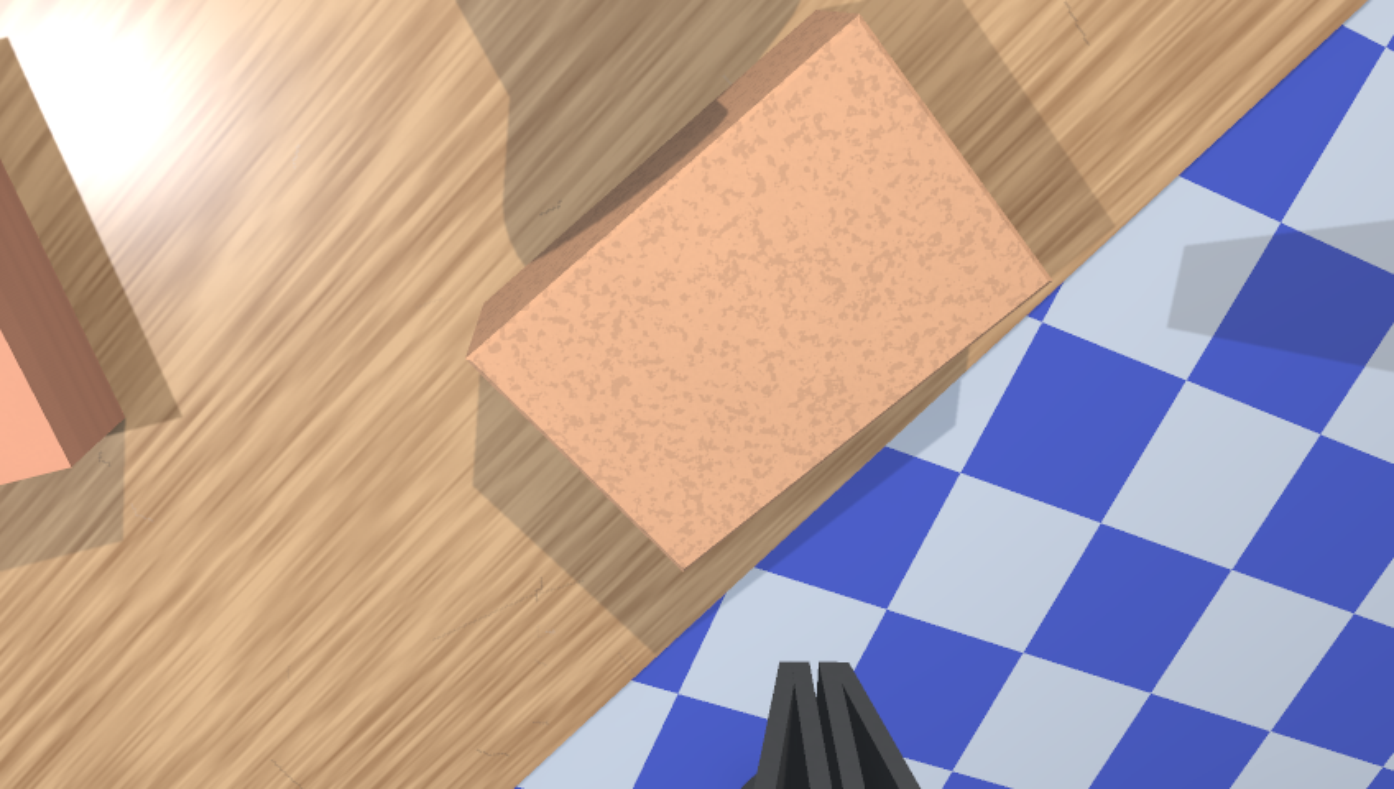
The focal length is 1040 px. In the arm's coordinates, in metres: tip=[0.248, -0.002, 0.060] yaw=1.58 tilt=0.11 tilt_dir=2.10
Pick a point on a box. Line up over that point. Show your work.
Box: at (757, 290)
Going straight down, the gripper lands at: (706, 376)
Error right in the picture ≈ 0.008 m
Error up in the picture ≈ 0.014 m
Picture right, in the arm's axes = (cos(yaw), sin(yaw)) = (cos(1.58), sin(1.58)) = (-0.009, 1.000)
Picture up, in the arm's axes = (-sin(yaw), cos(yaw)) = (-1.000, -0.009)
Move = error right · picture right + error up · picture up = 0.008 · (-0.009, 1.000) + 0.014 · (-1.000, -0.009) = (-0.014, 0.008) m
Goal = tip + move = (0.248, -0.002) + (-0.014, 0.008) = (0.234, 0.006) m
Length of the move = √((-0.014)² + 0.008²) = 0.016 m
Lined up before moving (within 0.02 m)? 0.016 < 0.02, so yes
